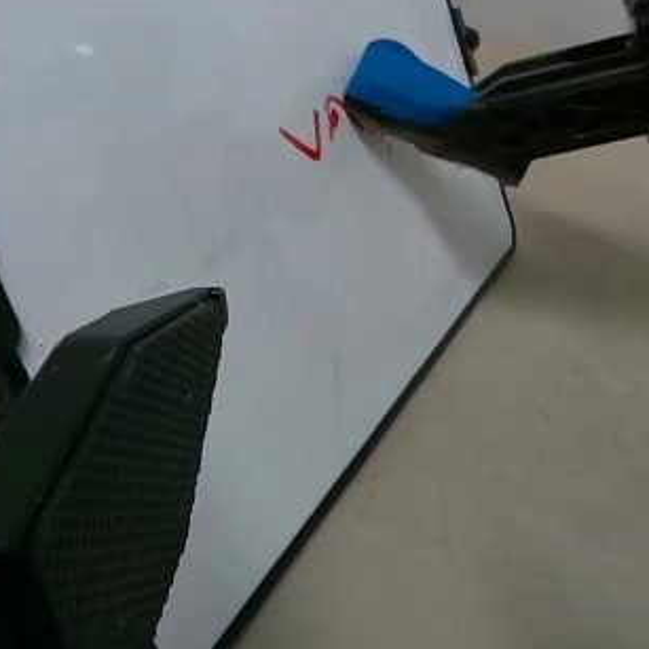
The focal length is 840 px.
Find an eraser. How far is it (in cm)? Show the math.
Location: (402, 83)
Endpoints: (357, 63), (459, 114)
Size in the image = √((459 − 357)² + (114 − 63)²) = 114 px
Actual size ≈ 3.9 cm
Distance from the camera = focal length × actual size ÷ size in the image = 840 × 3.9 ÷ 114 = 28.7 cm
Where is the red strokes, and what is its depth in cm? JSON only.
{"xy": [316, 153], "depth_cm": 26.0}
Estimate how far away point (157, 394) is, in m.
0.079
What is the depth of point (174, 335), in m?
0.083
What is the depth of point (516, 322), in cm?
35.2
